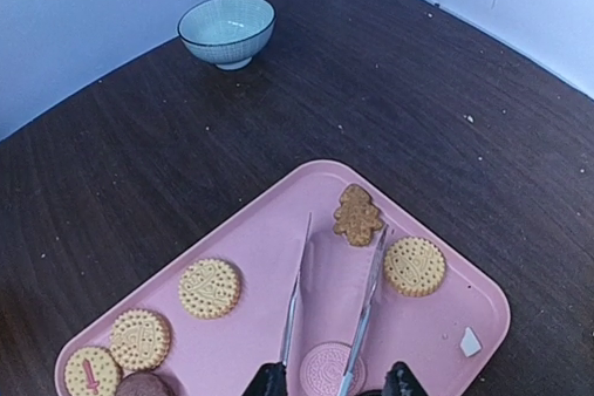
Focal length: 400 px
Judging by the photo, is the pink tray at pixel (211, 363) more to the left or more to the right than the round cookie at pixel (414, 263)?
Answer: Left.
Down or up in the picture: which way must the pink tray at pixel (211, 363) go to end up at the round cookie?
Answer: Up.
